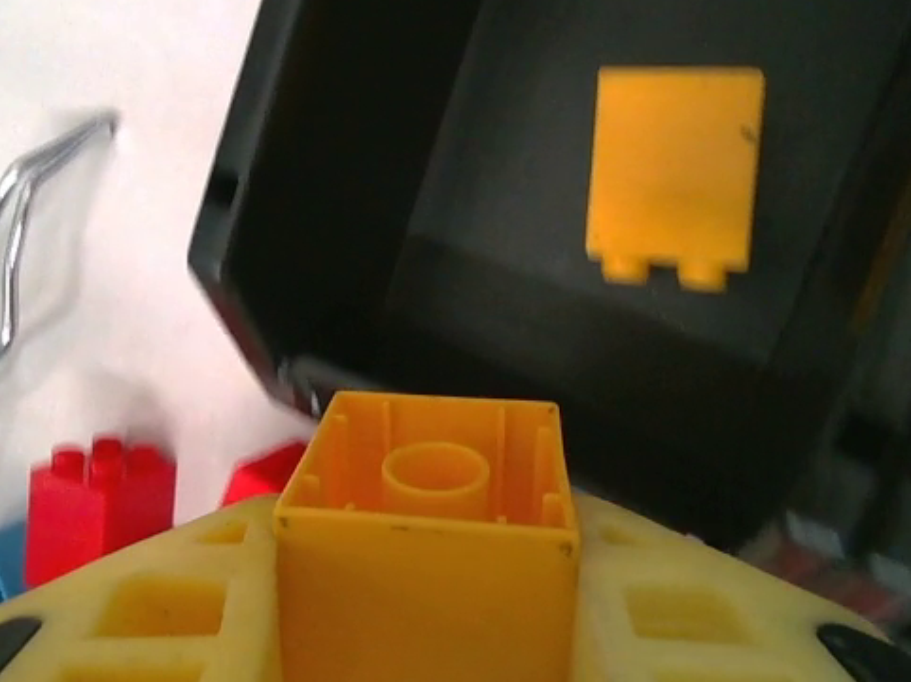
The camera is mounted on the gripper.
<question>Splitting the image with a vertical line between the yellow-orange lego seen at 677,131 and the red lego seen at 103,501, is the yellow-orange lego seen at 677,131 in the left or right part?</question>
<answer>right</answer>
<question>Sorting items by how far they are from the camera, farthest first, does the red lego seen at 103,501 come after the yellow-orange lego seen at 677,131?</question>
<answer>no</answer>
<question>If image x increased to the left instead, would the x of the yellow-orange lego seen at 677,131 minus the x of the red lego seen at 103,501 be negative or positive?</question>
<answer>negative</answer>
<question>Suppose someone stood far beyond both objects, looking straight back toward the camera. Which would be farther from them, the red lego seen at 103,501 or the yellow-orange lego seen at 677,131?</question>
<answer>the yellow-orange lego</answer>
